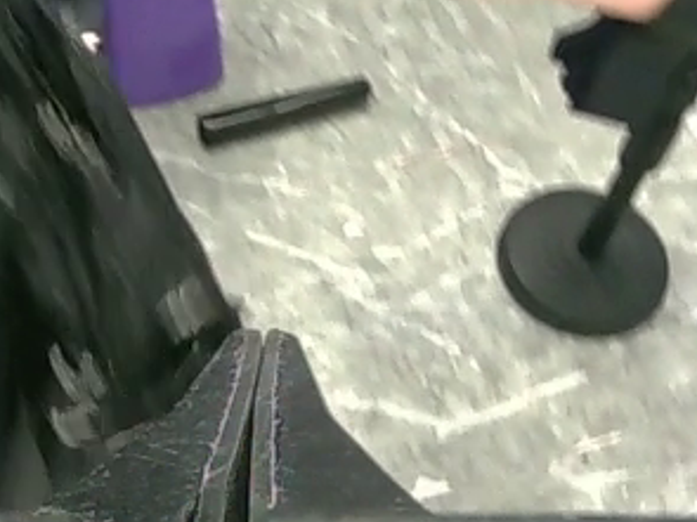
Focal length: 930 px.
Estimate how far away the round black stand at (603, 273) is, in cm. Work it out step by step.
True size ≈ 10.7 cm
Edge pixels: (505, 225), (660, 302)
Size in pixels = √((660 - 505)² + (302 - 225)²) = 173 px
Depth = focal length × true size / size in pixels = 930 × 10.7 / 173 = 57.5 cm
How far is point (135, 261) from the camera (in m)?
0.154
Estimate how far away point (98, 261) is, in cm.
15.2
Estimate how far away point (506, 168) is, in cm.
65.0
